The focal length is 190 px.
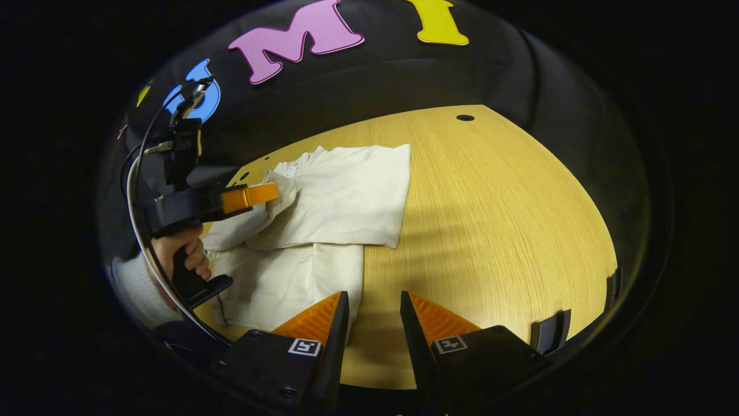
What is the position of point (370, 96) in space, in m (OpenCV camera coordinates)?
(0.002, -0.426, 0.487)

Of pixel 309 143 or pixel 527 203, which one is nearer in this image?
pixel 527 203

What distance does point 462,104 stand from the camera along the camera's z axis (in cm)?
49.0

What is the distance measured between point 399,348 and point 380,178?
0.285 meters

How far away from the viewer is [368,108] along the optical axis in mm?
538

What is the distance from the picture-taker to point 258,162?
0.688 m

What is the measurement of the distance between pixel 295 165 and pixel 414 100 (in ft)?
1.492

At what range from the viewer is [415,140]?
402 mm

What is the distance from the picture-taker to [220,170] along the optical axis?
70.0 centimetres

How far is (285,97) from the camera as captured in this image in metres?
0.448

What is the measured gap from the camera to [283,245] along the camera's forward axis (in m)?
0.278

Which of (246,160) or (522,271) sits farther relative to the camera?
(246,160)

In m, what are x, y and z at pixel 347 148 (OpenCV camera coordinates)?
(-0.059, -0.189, 0.449)

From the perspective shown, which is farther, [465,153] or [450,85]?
[450,85]

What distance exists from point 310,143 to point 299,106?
16.5cm

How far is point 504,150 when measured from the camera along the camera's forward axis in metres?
0.286

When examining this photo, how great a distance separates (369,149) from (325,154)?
13.1cm
